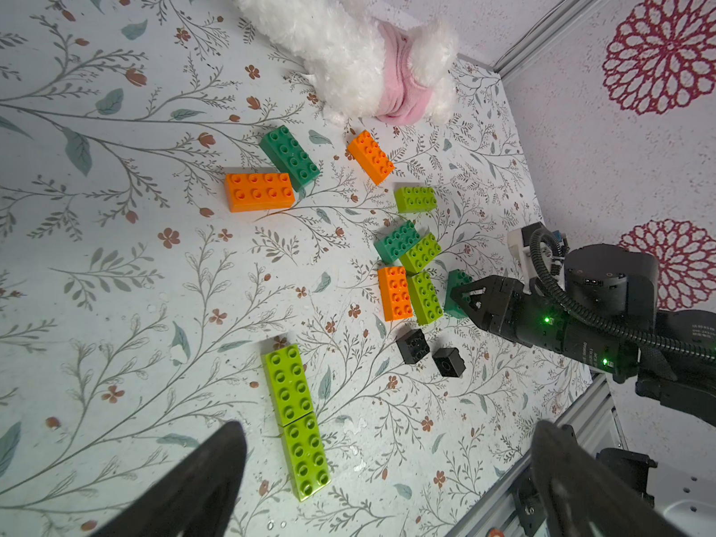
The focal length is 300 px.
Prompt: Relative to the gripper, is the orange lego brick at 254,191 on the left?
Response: yes

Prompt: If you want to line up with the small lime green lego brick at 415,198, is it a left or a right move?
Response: right

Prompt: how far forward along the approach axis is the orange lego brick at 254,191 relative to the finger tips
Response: 242 millimeters

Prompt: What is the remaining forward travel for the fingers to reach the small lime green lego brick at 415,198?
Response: 372 millimeters

